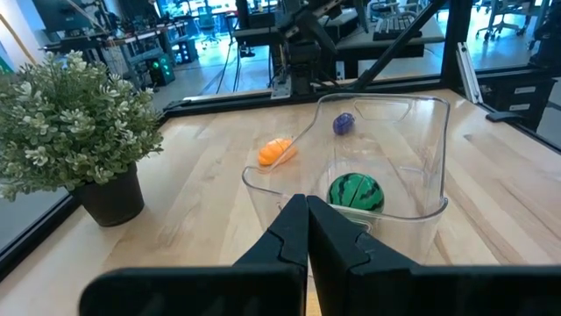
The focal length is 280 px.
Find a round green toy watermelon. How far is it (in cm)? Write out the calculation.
Position in the image: (355, 192)
Edges: (331, 186), (383, 196)
Size in pixels = sqrt((383 - 331)**2 + (196 - 186)**2) = 53 px
Actual size ~ 5.8 cm
Distance from the camera = focal length * actual size / size in pixels = 280 * 5.8 / 53 = 30.6 cm
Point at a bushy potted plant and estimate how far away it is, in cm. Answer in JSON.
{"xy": [79, 118], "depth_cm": 27.6}
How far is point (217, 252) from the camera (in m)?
0.328
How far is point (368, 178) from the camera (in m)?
0.328
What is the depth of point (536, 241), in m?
0.283
